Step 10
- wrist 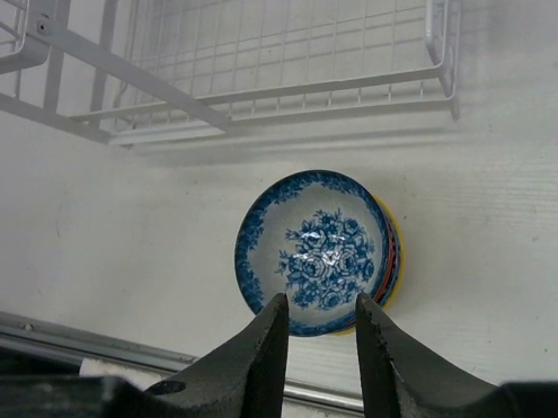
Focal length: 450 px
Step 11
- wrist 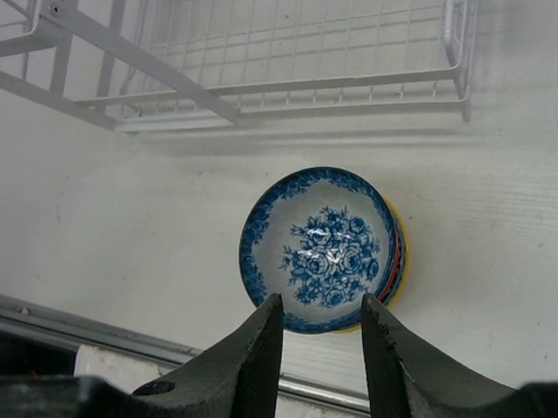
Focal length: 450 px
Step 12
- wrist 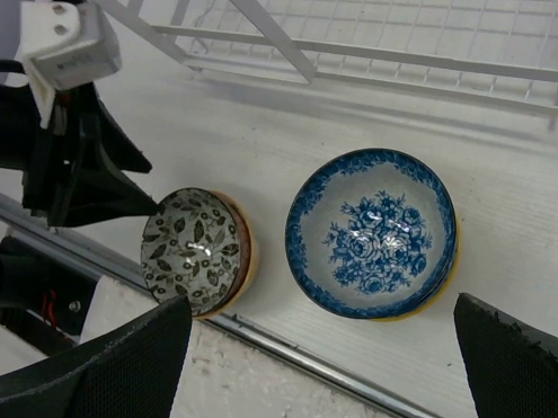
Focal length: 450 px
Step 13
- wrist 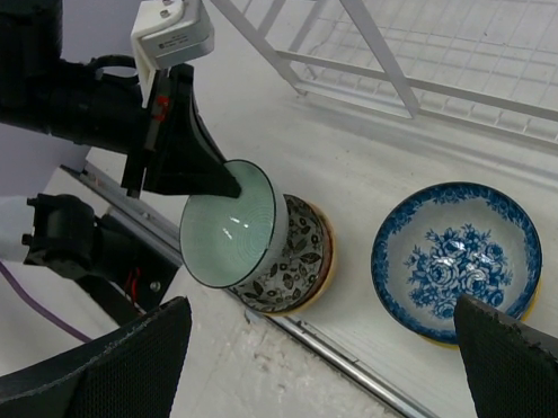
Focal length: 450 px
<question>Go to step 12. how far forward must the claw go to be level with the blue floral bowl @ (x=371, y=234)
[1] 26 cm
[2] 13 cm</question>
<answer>2</answer>
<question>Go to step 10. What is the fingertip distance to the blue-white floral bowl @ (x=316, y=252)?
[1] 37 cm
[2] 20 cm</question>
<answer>2</answer>
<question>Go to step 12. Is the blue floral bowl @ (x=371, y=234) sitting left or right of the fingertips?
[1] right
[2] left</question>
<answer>1</answer>
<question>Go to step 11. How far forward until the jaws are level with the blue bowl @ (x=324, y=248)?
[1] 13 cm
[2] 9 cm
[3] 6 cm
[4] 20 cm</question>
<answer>1</answer>
